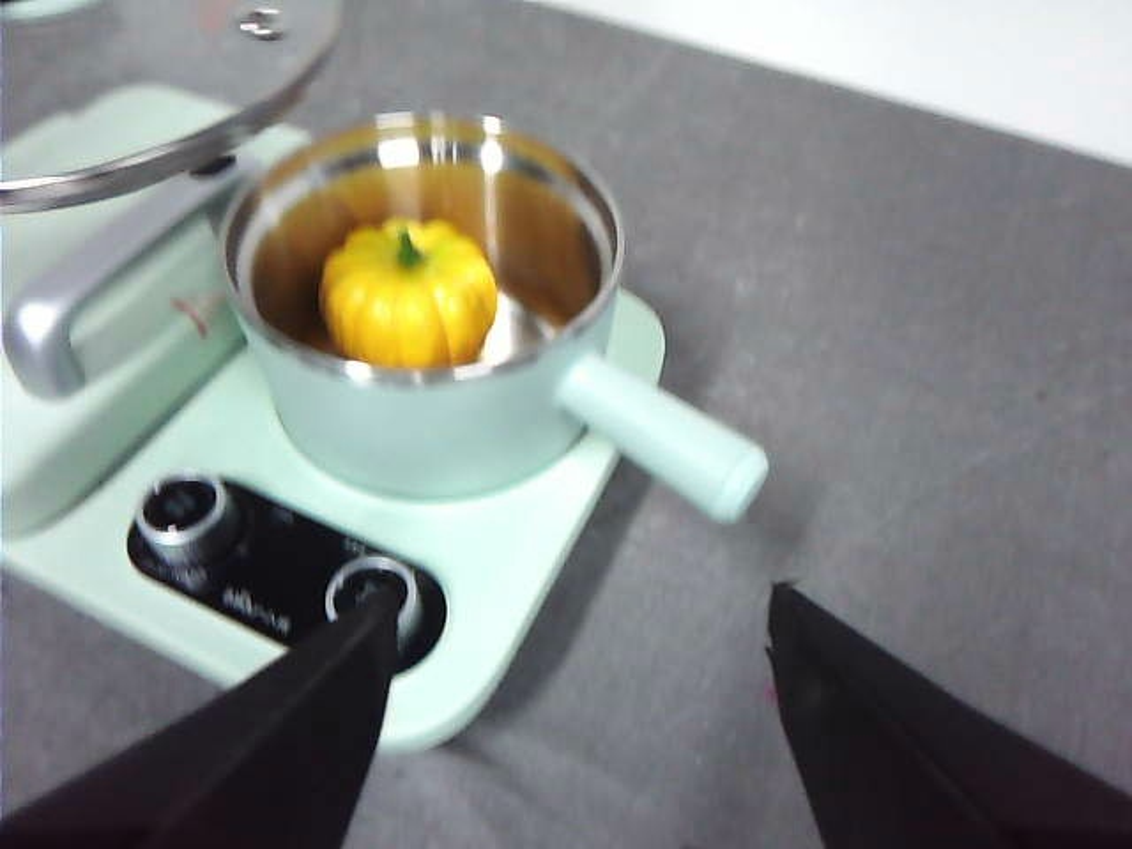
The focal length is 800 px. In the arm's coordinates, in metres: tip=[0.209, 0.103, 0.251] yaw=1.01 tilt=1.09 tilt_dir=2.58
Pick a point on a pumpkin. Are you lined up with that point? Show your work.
Pumpkin: pixel (409, 292)
Where the gripper would land if it went straight down: below the picture
Gap right in the picture ≈ -0.073 m
Gap up in the picture ≈ 0.209 m
Picture right, in the arm's axes = (cos(yaw), sin(yaw)) = (cos(1.01), sin(1.01)) = (0.532, 0.847)
Picture up, in the arm's axes = (-sin(yaw), cos(yaw)) = (-0.847, 0.532)
Move = gap right × picture right + gap up × picture up = -0.073 × (0.532, 0.847) + 0.209 × (-0.847, 0.532) = (-0.216, 0.049) m
Goal = tip + move = (0.209, 0.103) + (-0.216, 0.049) = (-0.007, 0.152) m
Distance to move = √((-0.216)² + 0.049²) = 0.221 m
Lined up (within 0.02 m)? 0.221 ≥ 0.02, so no
